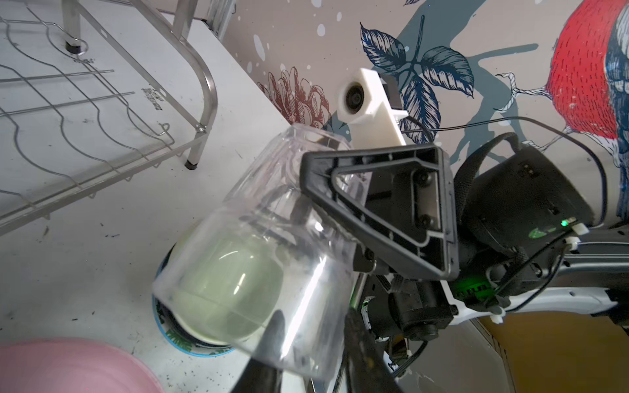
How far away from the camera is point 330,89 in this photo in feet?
1.954

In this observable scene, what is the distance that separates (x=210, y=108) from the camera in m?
0.279

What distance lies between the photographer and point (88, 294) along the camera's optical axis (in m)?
0.213

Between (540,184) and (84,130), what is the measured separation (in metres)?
0.471

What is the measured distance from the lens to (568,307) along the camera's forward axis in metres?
0.274

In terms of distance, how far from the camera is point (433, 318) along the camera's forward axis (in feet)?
0.998

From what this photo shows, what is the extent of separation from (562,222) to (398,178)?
0.406ft

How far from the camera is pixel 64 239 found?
0.731ft

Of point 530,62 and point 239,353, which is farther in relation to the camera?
point 530,62

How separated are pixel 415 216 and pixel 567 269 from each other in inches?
9.09

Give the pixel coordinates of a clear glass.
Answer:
(272, 238)

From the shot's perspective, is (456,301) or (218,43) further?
(218,43)

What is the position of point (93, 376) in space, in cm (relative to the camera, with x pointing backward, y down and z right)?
(-17.2, 13.5, -17.1)

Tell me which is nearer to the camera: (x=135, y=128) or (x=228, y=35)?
(x=135, y=128)

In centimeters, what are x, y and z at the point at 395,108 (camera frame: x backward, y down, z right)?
(-17.3, -6.1, 6.4)

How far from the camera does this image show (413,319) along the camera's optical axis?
1.040 ft

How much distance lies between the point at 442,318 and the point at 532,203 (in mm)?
218

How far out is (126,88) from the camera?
35.3 centimetres
